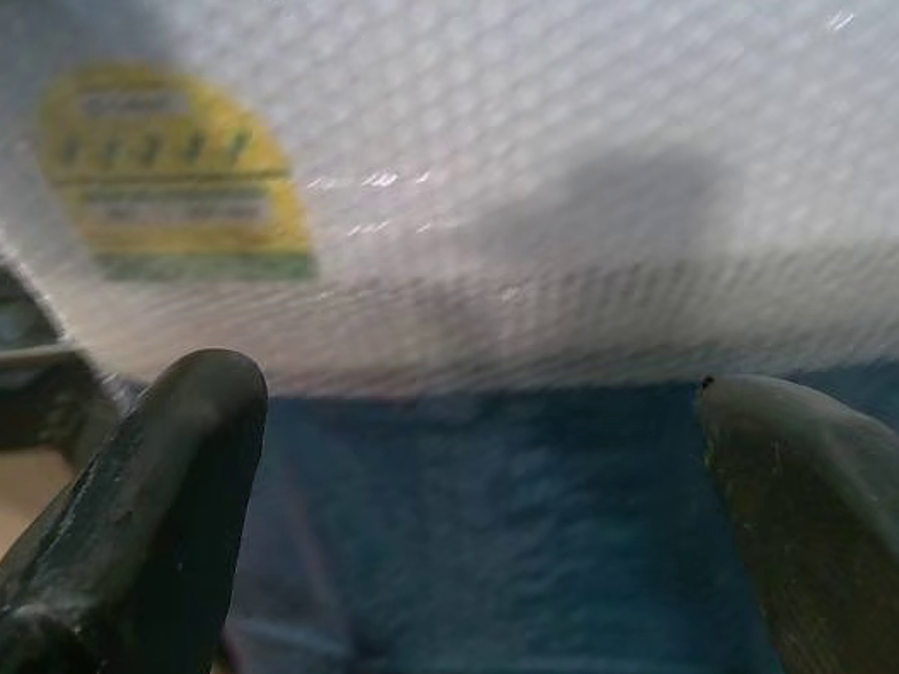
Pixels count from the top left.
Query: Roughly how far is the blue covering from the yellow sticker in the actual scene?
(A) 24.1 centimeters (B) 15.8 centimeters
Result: (A) 24.1 centimeters
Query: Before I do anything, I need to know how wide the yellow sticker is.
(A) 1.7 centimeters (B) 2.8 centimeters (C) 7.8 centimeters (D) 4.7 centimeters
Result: (C) 7.8 centimeters
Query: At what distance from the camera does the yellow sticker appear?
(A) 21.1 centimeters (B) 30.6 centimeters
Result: (A) 21.1 centimeters
